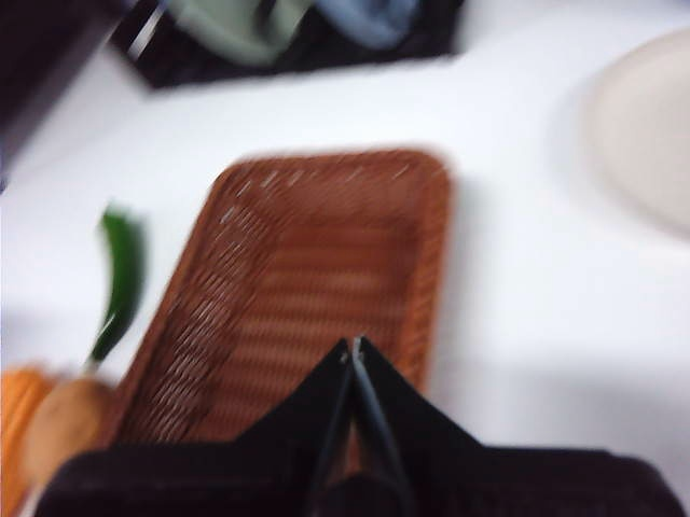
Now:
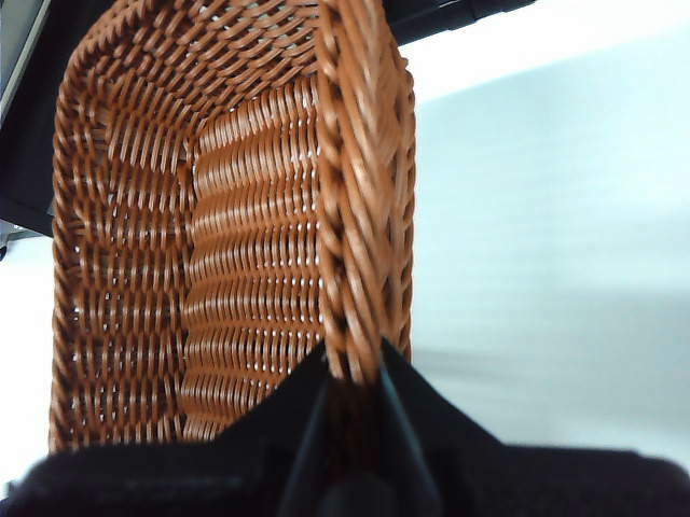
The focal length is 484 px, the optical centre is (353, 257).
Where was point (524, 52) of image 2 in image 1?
[426, 89]
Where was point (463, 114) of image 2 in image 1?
[375, 124]
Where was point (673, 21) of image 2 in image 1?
[527, 86]
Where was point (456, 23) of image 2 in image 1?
[380, 61]
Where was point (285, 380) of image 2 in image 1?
on the gripper
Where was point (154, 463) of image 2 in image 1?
on the gripper
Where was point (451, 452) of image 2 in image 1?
on the gripper
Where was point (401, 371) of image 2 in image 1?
on the gripper
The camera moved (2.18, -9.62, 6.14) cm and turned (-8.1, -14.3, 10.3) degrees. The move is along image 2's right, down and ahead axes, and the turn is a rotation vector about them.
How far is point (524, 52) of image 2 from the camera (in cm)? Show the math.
Same point in image 1: (426, 89)
Lens distortion: small
Without the rotation = (426, 89) rotated by (8.1, 14.3, -10.3) degrees = (523, -31)
Disparity in y = -31 − 52 = -83 px
Pixels from centre = -31 − 257 = -288 px
Depth = (focal length × move down − pixels from centre × move ahead) / disparity = (484 × (-9.62) − (-288) × 6.14) / (-83) = (-4656.08 − (-1768.32)) / (-83) = -2887.76 / (-83) = 34.8 cm
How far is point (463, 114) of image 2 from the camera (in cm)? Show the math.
Same point in image 1: (375, 124)
Lens distortion: small
Without the rotation = (375, 124) rotated by (8.1, 14.3, -10.3) degrees = (471, 27)
Disparity in y = 27 − 114 = -87 px
Pixels from centre = 27 − 257 = -230 px
Depth = (focal length × move down − pixels from centre × move ahead) / disparity = (484 × (-9.62) − (-230) × 6.14) / (-87) = (-4656.08 − (-1412.2)) / (-87) = -3243.88 / (-87) = 37.3 cm
